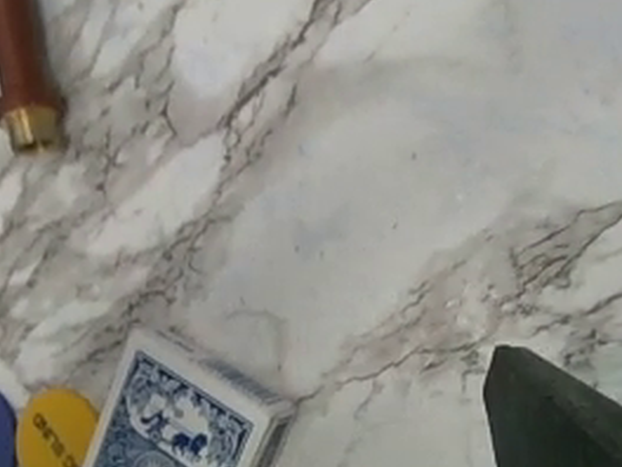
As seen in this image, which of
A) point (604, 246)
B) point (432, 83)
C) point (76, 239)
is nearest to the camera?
point (604, 246)

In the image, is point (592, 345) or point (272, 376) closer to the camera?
point (592, 345)

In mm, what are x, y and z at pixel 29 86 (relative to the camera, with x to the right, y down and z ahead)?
(-112, -58, 363)

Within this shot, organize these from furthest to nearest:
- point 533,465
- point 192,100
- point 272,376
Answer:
1. point 192,100
2. point 272,376
3. point 533,465

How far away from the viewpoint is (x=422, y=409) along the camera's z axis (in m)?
0.30

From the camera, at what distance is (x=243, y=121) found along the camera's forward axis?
337 millimetres

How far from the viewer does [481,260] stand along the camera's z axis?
29.4 cm

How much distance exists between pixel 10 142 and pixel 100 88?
0.137 ft

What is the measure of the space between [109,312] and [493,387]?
24.2 cm

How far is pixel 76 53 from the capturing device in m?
0.38

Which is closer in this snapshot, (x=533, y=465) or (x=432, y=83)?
(x=533, y=465)

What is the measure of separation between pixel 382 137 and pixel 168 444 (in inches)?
5.15

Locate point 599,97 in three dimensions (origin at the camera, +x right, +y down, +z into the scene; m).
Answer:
(0.085, -0.040, 0.279)

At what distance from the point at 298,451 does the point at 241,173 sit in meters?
0.10

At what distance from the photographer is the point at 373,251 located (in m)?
0.31

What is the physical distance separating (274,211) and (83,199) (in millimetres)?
91

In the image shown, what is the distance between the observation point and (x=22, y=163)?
390 mm

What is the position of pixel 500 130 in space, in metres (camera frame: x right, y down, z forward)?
(0.059, -0.032, 0.292)

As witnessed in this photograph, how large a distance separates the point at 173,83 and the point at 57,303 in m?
0.10

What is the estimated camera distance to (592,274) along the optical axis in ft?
0.91

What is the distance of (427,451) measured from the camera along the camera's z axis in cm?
30.0

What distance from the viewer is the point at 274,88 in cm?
33.2
